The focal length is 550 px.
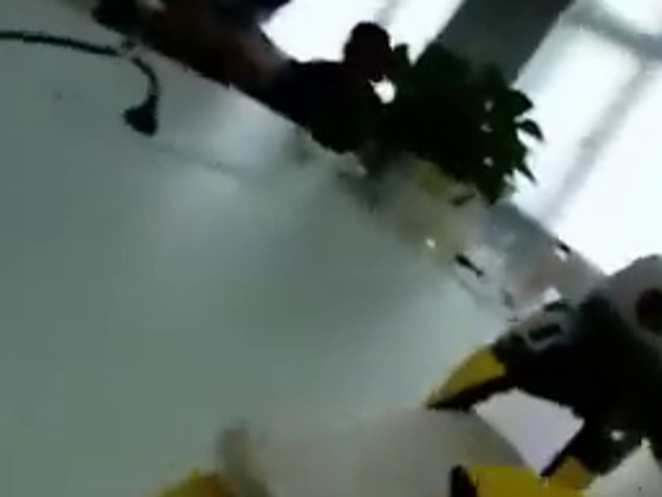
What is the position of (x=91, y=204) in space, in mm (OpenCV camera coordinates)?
(-133, -23, 278)

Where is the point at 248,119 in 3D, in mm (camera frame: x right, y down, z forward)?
(-158, -243, 998)

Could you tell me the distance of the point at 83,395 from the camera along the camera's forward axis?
0.157 meters

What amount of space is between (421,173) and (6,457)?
909 mm

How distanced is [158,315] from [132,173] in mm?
170

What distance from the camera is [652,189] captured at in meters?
2.140

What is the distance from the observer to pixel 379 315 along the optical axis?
41.8cm

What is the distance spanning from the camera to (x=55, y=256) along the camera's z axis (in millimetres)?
213

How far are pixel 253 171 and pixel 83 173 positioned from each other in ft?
1.028

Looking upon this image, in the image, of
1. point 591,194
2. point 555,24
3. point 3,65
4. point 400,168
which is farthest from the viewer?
point 555,24

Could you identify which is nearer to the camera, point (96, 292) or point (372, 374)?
point (96, 292)

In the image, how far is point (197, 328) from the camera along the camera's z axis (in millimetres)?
238

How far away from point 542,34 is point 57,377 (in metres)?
2.959

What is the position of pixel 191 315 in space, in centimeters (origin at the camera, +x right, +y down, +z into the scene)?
(-6.5, 3.1, 24.6)

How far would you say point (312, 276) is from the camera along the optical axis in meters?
0.405

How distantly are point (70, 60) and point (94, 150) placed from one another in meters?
0.280

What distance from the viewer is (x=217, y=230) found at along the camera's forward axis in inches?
14.50

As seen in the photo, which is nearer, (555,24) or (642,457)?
(642,457)

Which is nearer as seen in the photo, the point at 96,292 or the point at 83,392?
the point at 83,392

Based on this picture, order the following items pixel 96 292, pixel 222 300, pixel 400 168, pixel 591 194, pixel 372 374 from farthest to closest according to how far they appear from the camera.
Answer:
1. pixel 591 194
2. pixel 400 168
3. pixel 372 374
4. pixel 222 300
5. pixel 96 292

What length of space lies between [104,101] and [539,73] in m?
2.572

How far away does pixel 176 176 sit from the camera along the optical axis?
0.420 metres

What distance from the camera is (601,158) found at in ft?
7.574
